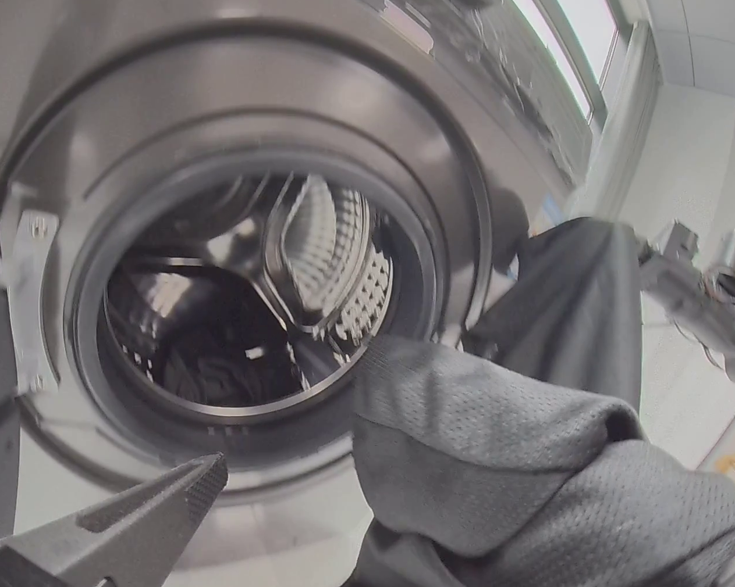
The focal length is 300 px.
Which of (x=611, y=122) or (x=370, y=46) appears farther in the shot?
(x=611, y=122)

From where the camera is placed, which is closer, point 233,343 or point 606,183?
point 233,343

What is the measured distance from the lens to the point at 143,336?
0.424 metres

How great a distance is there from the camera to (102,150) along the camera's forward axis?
12.0 centimetres

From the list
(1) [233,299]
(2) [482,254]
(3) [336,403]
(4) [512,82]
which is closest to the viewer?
(4) [512,82]

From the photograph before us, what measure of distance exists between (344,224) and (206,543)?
1.863 ft

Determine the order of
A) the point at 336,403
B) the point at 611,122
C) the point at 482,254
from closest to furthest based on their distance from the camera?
1. the point at 482,254
2. the point at 336,403
3. the point at 611,122

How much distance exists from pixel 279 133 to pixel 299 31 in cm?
6.3

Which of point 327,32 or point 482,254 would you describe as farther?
point 482,254

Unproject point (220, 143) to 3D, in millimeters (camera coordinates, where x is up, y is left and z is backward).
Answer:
(86, 82, -151)

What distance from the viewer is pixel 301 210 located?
49.9 cm

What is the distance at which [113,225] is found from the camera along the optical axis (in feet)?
0.448

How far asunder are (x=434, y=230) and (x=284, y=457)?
28.0 centimetres

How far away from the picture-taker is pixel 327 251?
573 millimetres

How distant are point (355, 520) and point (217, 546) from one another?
0.266 meters

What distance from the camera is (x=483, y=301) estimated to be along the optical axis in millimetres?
340

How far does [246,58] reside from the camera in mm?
136

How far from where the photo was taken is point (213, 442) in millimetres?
276

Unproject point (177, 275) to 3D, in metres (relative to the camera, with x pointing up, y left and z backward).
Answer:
(0.030, 0.299, -0.428)

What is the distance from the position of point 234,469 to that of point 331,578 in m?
0.377

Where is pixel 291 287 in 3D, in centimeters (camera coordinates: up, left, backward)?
(1.2, 13.8, -54.4)

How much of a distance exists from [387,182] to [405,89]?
2.68 inches

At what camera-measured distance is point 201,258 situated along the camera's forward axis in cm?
43.2
